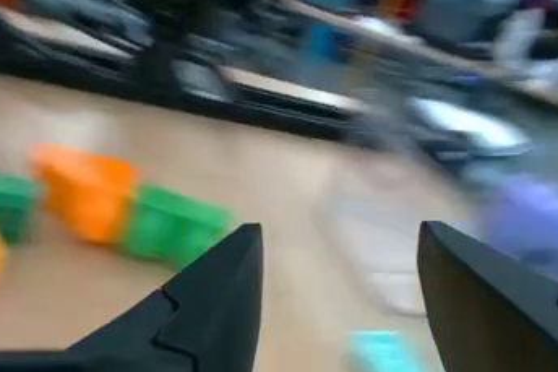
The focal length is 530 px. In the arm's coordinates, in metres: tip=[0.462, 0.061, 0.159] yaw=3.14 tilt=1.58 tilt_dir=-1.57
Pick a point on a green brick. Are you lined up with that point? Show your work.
Green brick: pixel (179, 224)
Spot straight below the gripper: below the image
Error right in the image ≈ -0.042 m
Error up in the image ≈ 0.191 m
Image right, in the arm's axes = (cos(yaw), sin(yaw)) = (cos(3.14), sin(3.14)) = (-1.000, 0.002)
Image up, in the arm's axes = (-sin(yaw), cos(yaw)) = (-0.002, -1.000)
Move = error right × image right + error up × image up = -0.042 × (-1.000, 0.002) + 0.191 × (-0.002, -1.000) = (0.042, -0.191) m
Goal = tip + move = (0.462, 0.061) + (0.042, -0.191) = (0.504, -0.130) m
Length of the move = √(0.042² + (-0.191)²) = 0.196 m
Lined up (within 0.02 m)? 0.196 ≥ 0.02, so no
